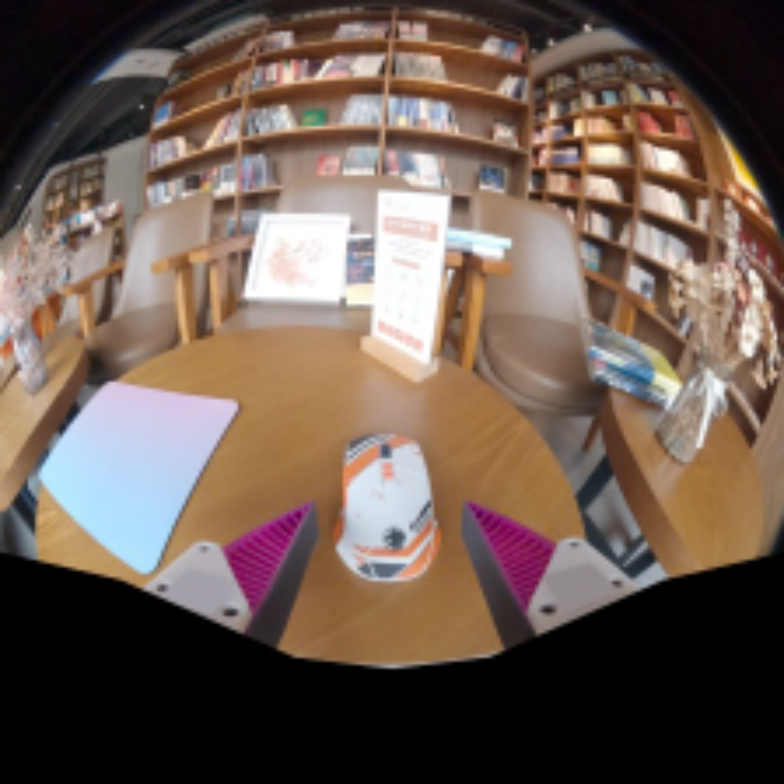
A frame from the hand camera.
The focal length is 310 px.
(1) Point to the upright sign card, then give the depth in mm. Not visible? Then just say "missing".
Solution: (411,281), 327 mm
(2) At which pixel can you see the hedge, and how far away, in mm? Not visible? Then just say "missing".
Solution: missing
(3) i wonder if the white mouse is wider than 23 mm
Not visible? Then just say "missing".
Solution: Yep
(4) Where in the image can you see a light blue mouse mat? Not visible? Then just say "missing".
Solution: (138,467)
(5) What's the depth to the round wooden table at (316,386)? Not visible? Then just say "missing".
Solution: 338 mm
